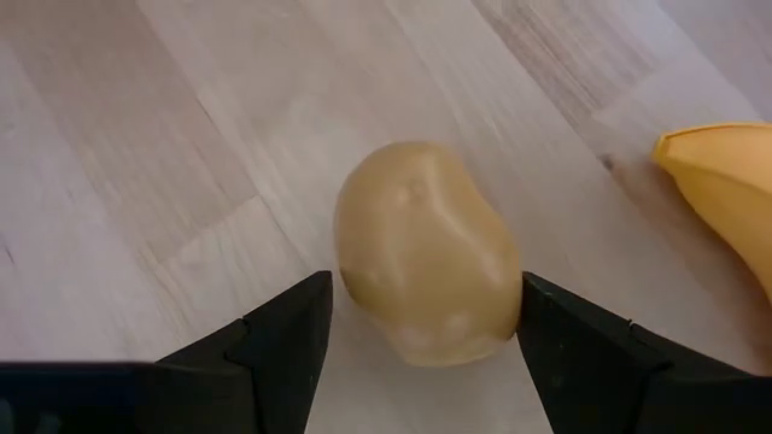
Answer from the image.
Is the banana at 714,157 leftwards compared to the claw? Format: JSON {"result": false}
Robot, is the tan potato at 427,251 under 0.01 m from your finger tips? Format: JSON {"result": false}
